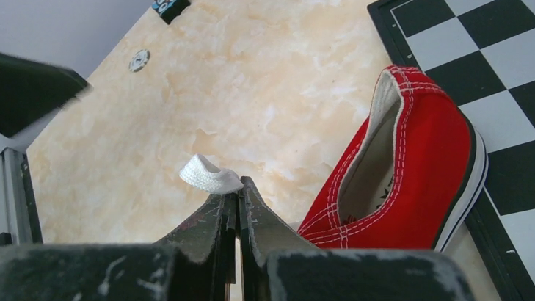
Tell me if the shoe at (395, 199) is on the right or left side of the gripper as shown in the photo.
right

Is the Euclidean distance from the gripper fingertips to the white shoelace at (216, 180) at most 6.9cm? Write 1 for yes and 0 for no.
1

